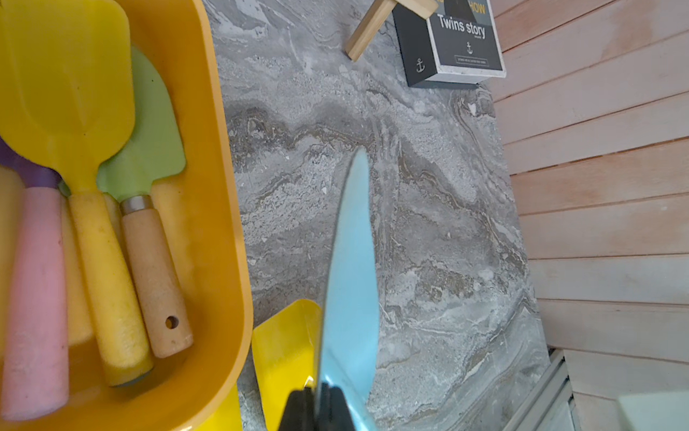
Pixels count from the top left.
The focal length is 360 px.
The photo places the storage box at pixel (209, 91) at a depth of 8 in.
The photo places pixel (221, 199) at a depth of 8 in.
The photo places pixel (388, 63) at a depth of 16 in.
